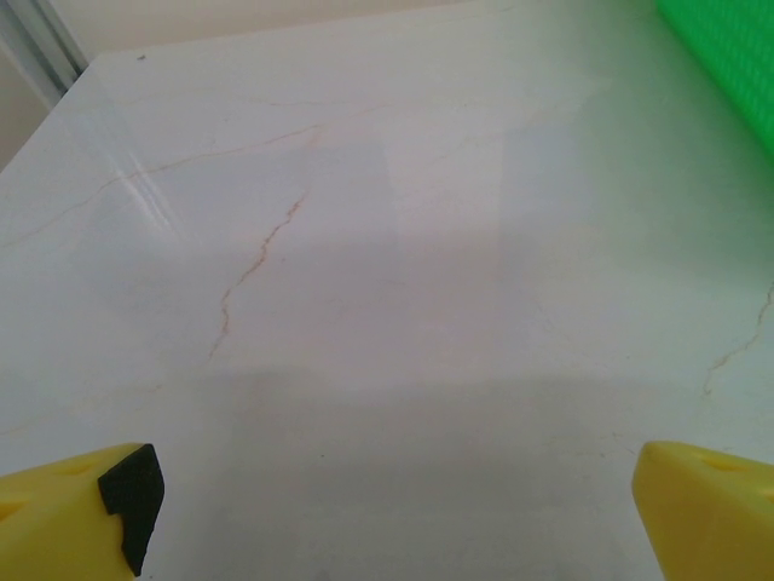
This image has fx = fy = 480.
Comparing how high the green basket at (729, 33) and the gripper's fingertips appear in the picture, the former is higher.
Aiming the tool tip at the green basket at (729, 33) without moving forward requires 0.161 metres to the right and 0.085 metres up.
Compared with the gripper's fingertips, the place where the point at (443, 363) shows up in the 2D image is higher.
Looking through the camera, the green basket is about 0.226 metres away.
